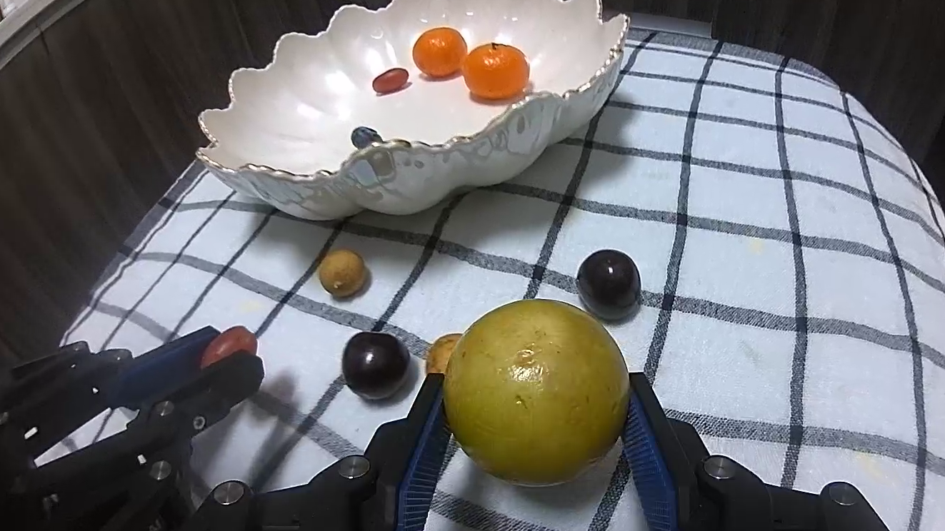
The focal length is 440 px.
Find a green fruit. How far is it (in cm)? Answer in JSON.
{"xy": [535, 387], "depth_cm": 9.0}
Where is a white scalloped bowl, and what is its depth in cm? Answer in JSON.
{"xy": [281, 145], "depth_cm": 27.1}
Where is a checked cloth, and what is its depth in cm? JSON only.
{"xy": [797, 322], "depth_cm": 16.5}
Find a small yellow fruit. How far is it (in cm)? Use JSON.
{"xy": [341, 271], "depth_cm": 19.1}
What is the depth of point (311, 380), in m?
0.171
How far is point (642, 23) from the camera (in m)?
0.564
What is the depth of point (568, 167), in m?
0.251
